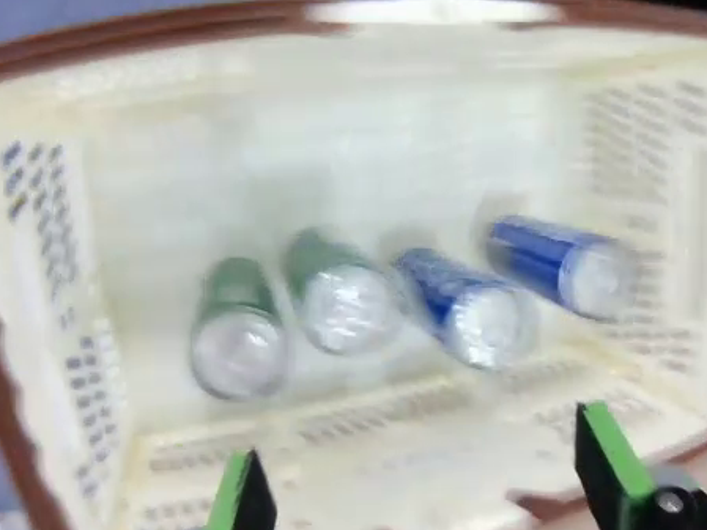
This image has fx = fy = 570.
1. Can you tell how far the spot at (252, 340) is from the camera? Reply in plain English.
The image puts the spot at (252, 340) at a depth of 284 mm.
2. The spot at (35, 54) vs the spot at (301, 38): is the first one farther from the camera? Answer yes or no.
no
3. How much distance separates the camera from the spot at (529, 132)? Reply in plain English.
The distance between the camera and the spot at (529, 132) comes out to 429 mm.
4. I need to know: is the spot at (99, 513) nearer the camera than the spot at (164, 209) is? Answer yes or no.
yes
